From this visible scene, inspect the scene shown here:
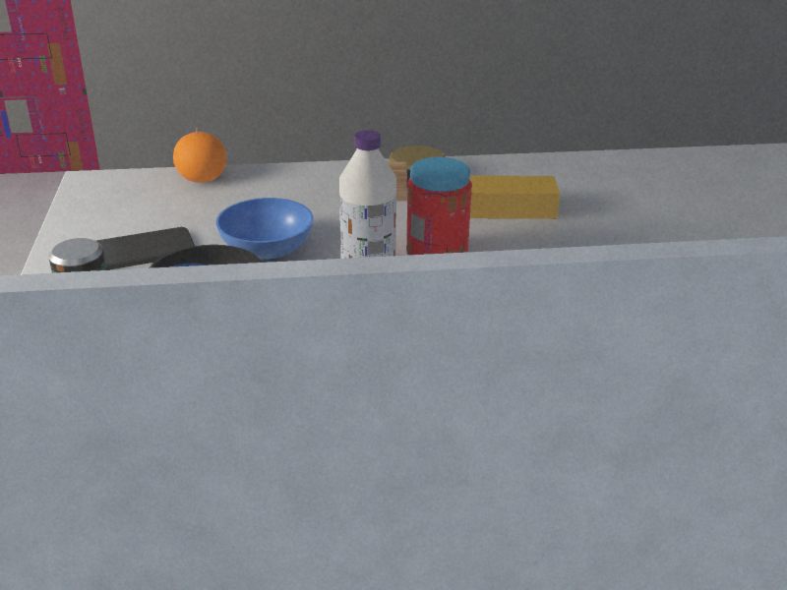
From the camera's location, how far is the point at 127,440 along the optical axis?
0.616m

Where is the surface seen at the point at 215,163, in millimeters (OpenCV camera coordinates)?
(-257, -190, 1343)

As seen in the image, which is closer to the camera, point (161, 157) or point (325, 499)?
point (325, 499)

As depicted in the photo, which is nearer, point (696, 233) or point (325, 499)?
point (325, 499)

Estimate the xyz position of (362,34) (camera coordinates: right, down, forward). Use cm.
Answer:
(-5.5, -45.9, 163.7)

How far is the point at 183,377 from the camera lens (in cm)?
59.5

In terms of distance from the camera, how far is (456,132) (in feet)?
5.761

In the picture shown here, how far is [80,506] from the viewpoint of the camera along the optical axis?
2.108ft

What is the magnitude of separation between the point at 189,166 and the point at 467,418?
0.820 metres

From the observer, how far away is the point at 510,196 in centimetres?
126.7

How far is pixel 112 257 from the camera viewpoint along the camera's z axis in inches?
46.07

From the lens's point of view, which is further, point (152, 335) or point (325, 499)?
point (325, 499)

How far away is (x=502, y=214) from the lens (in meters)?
1.282

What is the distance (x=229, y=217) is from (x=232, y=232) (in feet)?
0.066

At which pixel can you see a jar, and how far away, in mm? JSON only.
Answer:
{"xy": [438, 206], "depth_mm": 1118}

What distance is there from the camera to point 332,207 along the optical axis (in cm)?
130.9

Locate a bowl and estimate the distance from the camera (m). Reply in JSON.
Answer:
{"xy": [266, 226], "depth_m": 1.239}

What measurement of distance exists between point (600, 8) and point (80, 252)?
1109 mm

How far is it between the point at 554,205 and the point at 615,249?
0.687 meters
